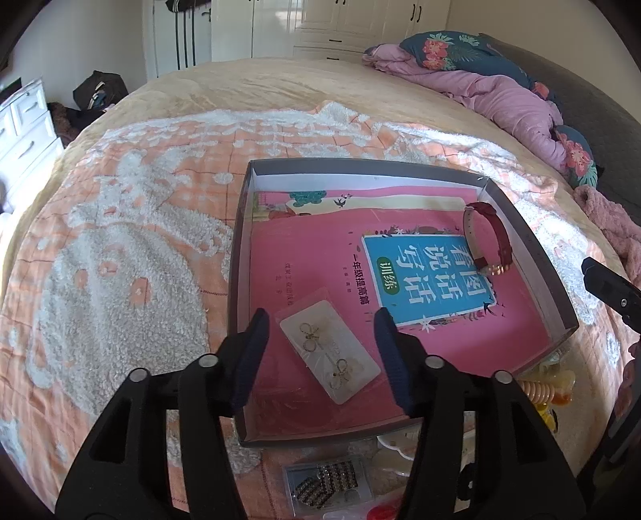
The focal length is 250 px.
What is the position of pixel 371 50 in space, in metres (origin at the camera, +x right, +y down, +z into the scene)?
(0.289, -1.155, 1.011)

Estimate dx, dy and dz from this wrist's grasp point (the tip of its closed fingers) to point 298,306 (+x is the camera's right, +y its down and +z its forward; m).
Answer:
(-0.015, 0.001, 0.041)

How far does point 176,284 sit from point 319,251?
120 mm

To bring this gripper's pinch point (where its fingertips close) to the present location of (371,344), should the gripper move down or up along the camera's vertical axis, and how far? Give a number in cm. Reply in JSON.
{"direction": "down", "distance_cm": 2.7}

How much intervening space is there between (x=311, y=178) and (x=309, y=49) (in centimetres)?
246.9

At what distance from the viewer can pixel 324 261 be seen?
197 mm

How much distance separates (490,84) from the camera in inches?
27.45

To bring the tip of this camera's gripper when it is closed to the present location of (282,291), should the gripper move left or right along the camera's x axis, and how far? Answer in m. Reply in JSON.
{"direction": "left", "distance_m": 0.027}

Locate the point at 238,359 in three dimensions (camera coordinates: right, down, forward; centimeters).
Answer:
(-2.9, 3.7, 7.8)

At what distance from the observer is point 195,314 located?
0.159 meters

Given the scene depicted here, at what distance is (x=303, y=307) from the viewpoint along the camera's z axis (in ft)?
0.564

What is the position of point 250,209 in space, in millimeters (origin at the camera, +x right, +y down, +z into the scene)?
(-62, -42, 213)

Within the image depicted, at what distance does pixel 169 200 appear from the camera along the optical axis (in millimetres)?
224

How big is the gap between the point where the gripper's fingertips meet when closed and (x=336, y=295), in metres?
0.051

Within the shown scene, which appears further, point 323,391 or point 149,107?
point 149,107

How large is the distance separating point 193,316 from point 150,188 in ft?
0.588

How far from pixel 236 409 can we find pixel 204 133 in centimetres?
39.5

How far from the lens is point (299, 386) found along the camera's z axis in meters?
0.136

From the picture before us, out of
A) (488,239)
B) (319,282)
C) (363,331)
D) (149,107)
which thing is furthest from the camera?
(149,107)

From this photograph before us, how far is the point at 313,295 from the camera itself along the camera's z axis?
0.178m

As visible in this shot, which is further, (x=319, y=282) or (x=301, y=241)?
(x=301, y=241)

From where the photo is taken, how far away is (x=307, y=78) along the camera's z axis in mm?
682

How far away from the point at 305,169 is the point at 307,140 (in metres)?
0.131

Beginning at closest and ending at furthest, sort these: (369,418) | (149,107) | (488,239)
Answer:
(369,418)
(488,239)
(149,107)

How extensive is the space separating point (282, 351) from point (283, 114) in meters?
0.409

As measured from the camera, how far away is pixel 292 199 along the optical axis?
24.3 centimetres

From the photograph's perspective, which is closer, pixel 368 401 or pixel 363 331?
pixel 368 401
